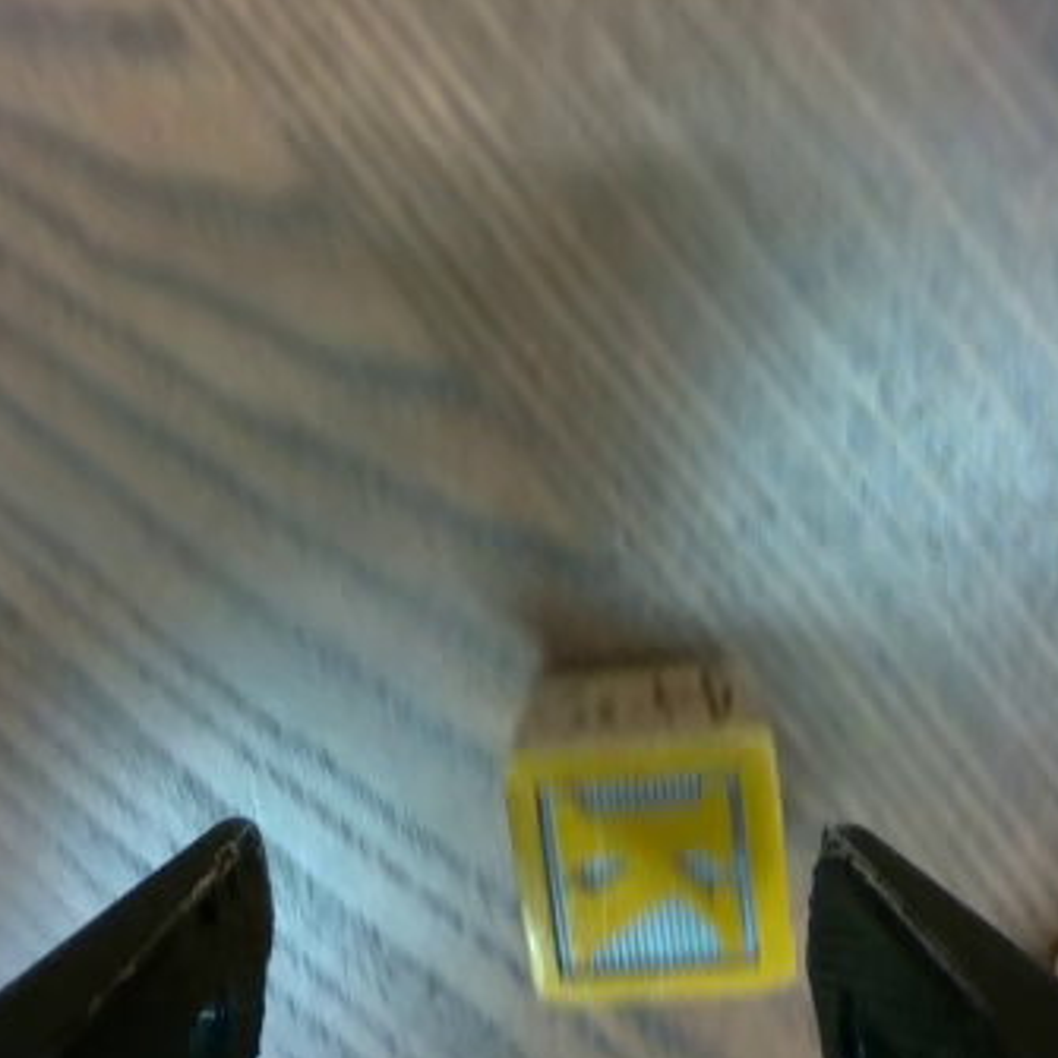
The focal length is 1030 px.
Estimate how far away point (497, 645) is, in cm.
14.3
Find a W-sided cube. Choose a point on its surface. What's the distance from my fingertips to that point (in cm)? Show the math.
Where the fingertips would meet: pixel (531, 879), depth ≈ 9.5 cm
W-sided cube: pixel (645, 791), depth ≈ 11.4 cm
Forward = object depth − fingertip depth = 11.4 − 9.5 = 1.9 cm
Right of the fingertips ≈ 1.3 cm
Down from the fingertips ≈ -0.3 cm
Distance = √(forward² + right² + down²) = √(1.9² + 1.3² + (-0.3)²) = 2.3 cm
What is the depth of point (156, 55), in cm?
13.9
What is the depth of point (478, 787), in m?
0.145
